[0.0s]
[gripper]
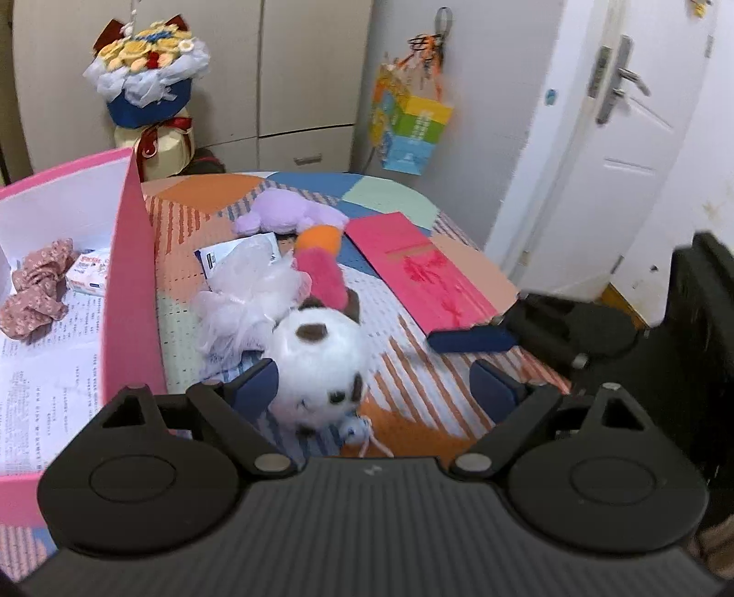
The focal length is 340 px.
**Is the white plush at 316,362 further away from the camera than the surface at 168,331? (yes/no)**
No.

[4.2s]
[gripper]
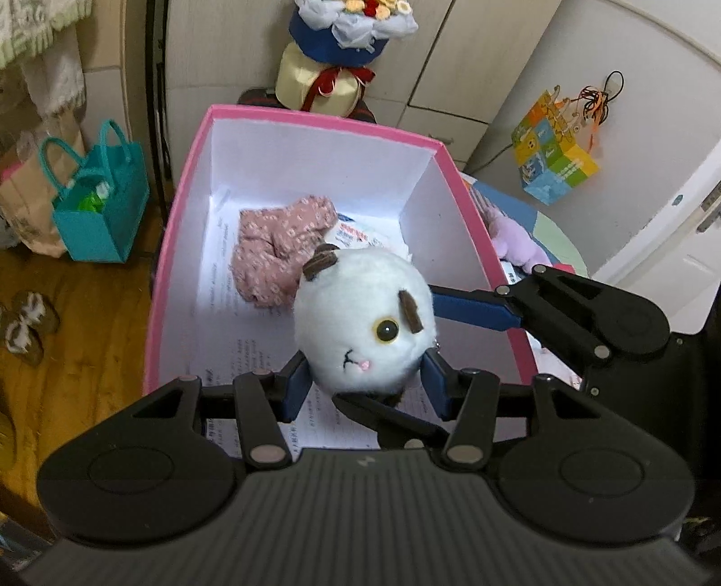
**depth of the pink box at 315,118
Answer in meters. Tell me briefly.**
0.24 m.

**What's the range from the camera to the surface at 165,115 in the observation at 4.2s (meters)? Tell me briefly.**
Somewhere near 0.74 m.

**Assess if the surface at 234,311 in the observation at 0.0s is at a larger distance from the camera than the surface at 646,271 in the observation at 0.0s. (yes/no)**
No.

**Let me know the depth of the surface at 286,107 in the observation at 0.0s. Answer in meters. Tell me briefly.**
Around 0.92 m.

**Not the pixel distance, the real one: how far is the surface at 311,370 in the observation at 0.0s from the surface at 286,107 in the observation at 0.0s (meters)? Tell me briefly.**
~0.96 m

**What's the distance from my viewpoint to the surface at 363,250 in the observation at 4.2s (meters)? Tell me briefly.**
About 0.14 m from the camera.

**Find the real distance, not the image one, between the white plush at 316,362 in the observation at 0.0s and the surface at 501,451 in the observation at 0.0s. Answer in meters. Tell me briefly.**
My estimate is 0.13 m.

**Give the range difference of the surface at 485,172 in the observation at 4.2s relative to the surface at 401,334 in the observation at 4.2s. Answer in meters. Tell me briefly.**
The gap is 1.01 m.

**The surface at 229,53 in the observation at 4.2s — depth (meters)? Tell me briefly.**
Estimated at 0.65 m.

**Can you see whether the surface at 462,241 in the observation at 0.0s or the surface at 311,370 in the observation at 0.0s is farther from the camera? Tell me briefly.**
The farther one is the surface at 462,241 in the observation at 0.0s.

